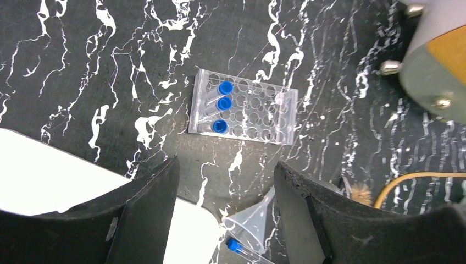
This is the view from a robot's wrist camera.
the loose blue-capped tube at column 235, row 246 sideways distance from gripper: right by 1.1 cm
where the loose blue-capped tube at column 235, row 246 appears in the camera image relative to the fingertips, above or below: below
